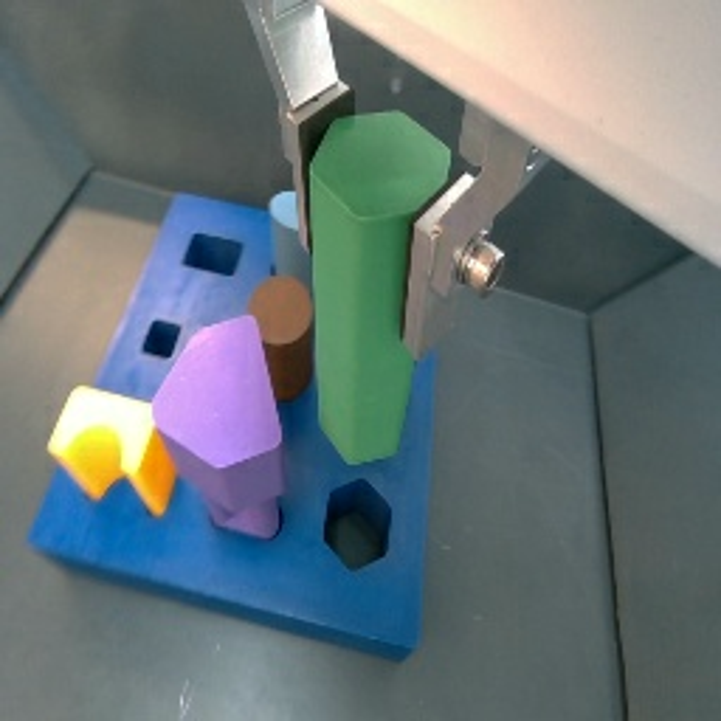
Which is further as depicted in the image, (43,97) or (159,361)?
(43,97)

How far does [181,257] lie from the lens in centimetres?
34.6

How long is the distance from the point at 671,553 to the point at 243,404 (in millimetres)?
292

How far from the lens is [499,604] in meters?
0.303

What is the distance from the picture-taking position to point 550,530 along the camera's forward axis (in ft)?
1.074

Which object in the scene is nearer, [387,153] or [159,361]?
[387,153]

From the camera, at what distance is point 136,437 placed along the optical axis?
22.8cm

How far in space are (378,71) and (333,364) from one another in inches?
10.32

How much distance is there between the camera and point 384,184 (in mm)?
120

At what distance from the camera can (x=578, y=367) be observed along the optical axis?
391 millimetres

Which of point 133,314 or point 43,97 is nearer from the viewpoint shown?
point 133,314

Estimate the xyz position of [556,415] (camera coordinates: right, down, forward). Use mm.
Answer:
(172, 35, 369)

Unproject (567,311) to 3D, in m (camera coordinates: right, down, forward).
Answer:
(0.205, -0.035, 0.418)

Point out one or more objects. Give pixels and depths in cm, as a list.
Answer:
- board (170,556): 25.4 cm

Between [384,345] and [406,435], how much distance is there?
15.8 centimetres

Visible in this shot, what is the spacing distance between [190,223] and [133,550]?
0.654 feet

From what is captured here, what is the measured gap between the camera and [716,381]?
1.020 feet

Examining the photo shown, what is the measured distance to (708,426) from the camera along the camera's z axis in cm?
30.4
